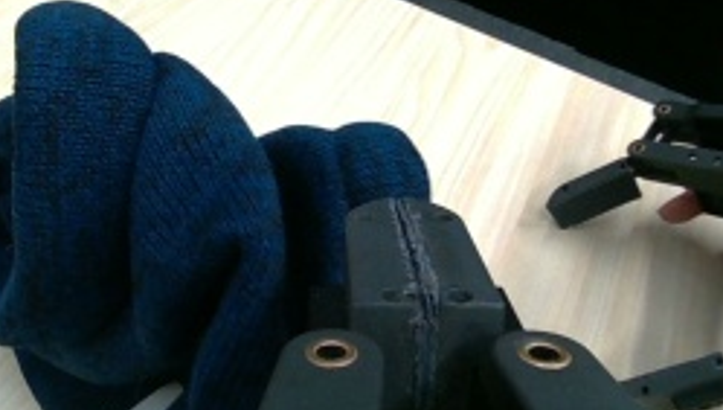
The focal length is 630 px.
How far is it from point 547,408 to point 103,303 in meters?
0.12

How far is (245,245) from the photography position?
0.417 feet

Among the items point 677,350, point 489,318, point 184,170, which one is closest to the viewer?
point 489,318

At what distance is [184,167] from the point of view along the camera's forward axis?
138 millimetres

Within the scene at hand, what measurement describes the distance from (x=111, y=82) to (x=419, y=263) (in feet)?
0.27

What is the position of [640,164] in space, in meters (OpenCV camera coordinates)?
(0.124, -0.018, 0.285)

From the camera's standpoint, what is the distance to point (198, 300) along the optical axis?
135 mm

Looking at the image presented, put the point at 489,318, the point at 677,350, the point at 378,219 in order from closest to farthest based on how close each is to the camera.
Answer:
the point at 489,318
the point at 378,219
the point at 677,350

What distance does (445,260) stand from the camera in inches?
3.67

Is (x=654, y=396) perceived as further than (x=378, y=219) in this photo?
Yes

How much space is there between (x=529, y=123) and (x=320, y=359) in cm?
31.1

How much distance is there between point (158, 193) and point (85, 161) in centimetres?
1.7

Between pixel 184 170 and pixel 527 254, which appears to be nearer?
pixel 184 170

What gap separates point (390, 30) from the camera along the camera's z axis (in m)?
0.39

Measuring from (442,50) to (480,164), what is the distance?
0.10m

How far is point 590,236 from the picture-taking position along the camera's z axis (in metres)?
0.31

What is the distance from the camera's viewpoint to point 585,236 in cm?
31.1

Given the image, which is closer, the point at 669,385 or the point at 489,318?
the point at 489,318

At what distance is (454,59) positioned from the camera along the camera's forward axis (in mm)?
386

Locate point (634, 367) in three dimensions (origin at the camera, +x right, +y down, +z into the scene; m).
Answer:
(0.115, 0.069, 0.267)

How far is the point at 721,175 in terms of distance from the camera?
0.838ft

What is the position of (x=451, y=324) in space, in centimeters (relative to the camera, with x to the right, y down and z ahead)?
(1.2, 1.6, 8.3)
